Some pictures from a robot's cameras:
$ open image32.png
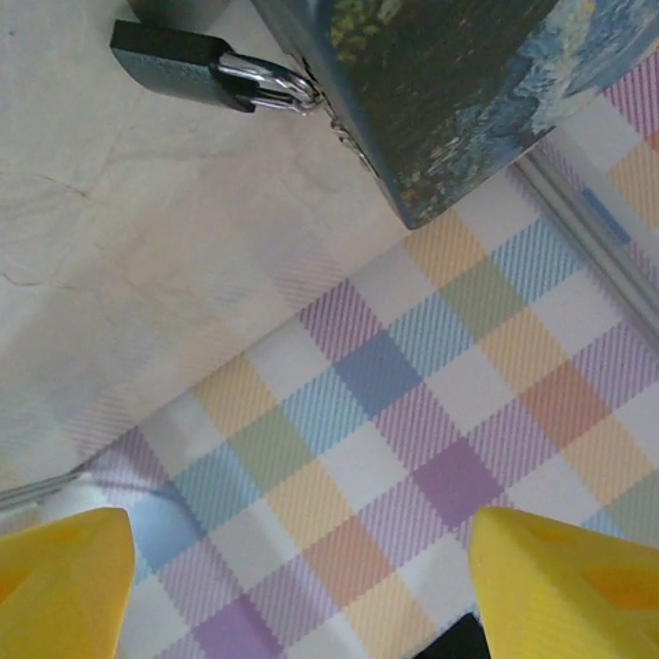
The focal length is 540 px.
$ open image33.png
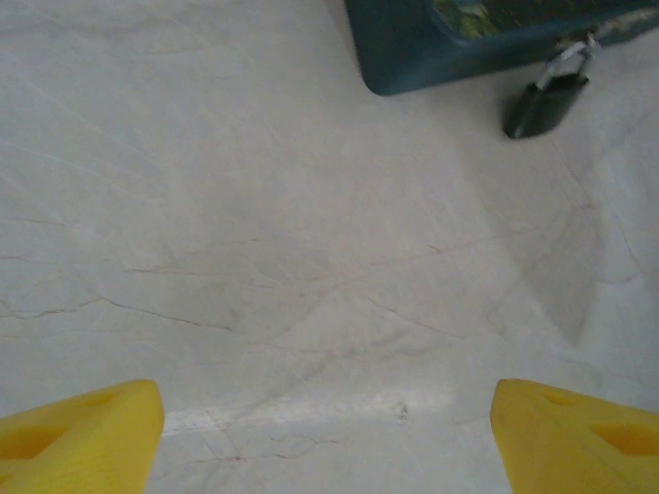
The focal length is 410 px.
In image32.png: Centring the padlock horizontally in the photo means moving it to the right.
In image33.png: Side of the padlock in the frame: right.
